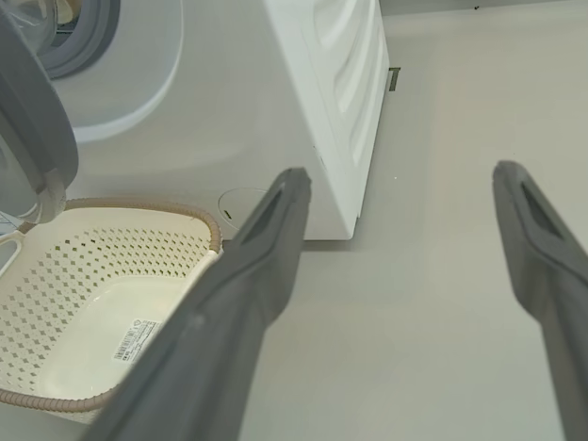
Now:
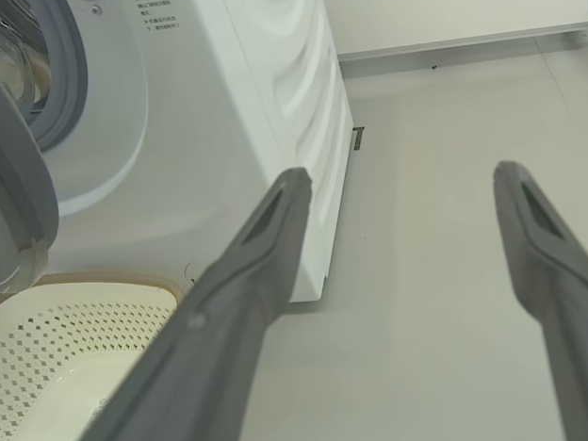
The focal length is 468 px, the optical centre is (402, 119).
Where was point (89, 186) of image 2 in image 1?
[119, 112]
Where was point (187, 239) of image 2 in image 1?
[221, 171]
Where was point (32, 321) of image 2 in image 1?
[69, 243]
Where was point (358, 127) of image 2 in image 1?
[394, 67]
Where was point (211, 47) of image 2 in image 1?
out of view
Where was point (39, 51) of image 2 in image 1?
out of view
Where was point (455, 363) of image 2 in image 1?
[489, 311]
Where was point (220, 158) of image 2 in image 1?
[257, 89]
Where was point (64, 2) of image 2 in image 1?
out of view
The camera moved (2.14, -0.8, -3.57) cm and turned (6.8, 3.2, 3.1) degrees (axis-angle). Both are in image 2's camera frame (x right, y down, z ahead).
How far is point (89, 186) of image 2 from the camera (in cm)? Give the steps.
Match in image 1: (119, 112)
Lens distortion: small
Corrected for the turn = (119, 112) rotated by (-6.8, -3.2, -3.1) degrees = (81, 185)
Disparity in x = 81 − 89 = -8 px, too small to triangulate
Depth ≈ 52.8 cm
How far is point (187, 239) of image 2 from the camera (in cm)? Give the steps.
Match in image 1: (221, 171)
Lens distortion: small
Corrected for the turn = (221, 171) rotated by (-6.8, -3.2, -3.1) degrees = (191, 241)
Disparity in x = 191 − 187 = 4 px, too small to triangulate
Depth ≈ 55.2 cm
